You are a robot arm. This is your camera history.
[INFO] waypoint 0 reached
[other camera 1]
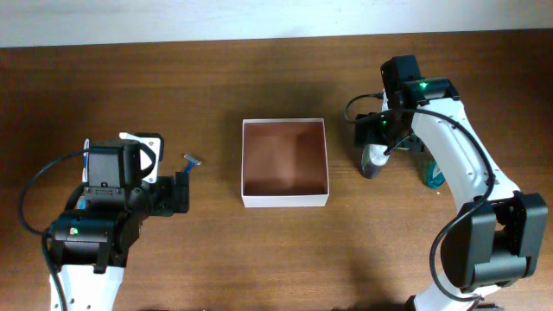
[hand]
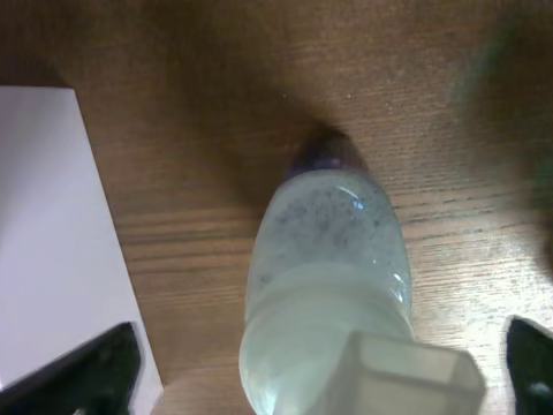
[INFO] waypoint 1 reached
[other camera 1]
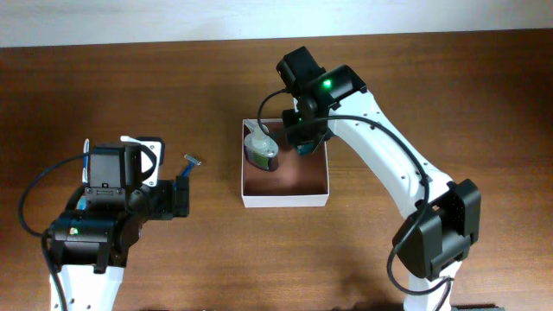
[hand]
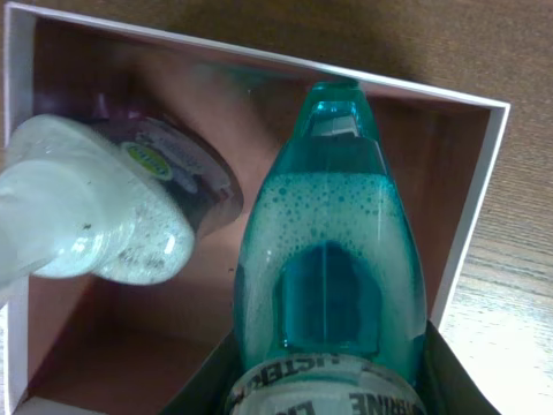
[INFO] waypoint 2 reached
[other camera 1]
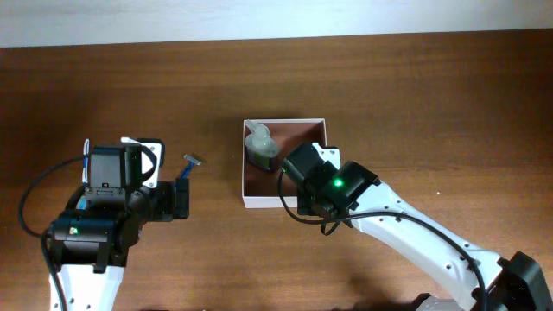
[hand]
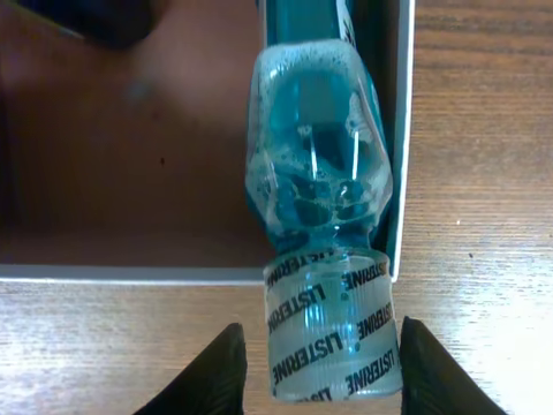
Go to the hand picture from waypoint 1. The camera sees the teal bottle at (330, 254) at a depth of 6.9 cm.
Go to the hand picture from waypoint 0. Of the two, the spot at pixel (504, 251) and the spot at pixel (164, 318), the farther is the spot at pixel (164, 318).
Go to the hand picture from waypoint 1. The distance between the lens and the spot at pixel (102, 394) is 21.6 cm.
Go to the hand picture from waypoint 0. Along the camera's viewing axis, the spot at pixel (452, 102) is 17.6 cm out.
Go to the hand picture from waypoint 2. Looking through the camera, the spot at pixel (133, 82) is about 20.3 cm away.
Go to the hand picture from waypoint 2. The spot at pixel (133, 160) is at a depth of 20.9 cm.
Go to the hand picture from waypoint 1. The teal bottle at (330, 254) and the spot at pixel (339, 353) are 1.7 cm apart.
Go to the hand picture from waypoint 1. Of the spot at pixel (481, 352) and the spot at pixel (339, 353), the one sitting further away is the spot at pixel (481, 352).
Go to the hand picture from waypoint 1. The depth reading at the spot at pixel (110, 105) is 22.1 cm.
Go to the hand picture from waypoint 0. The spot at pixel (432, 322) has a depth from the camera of 21.2 cm.
